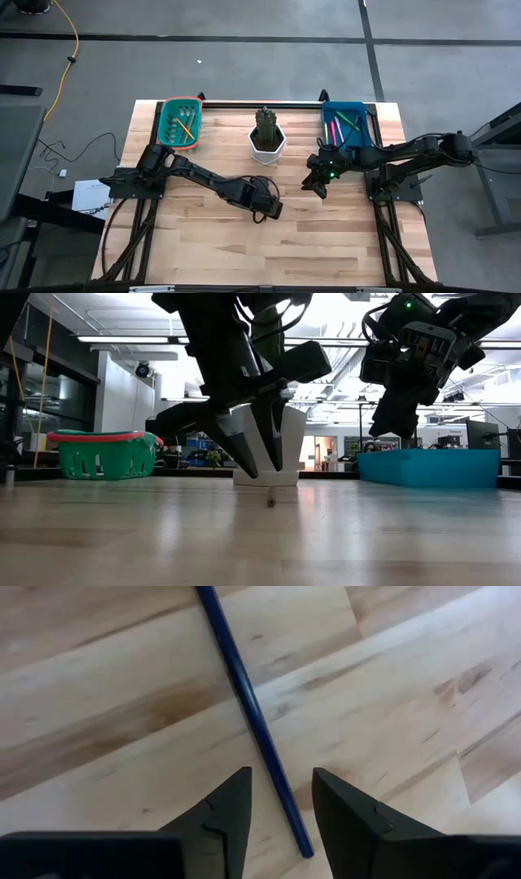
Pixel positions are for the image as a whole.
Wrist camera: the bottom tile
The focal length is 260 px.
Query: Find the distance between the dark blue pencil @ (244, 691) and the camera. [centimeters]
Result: It's about 12.5 cm away.
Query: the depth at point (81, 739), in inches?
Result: About 4.3 in from the camera.
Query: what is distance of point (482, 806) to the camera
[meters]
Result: It's roughly 0.186 m from the lens.
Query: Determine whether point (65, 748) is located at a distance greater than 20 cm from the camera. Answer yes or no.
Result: No
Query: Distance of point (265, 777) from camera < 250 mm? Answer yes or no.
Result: Yes
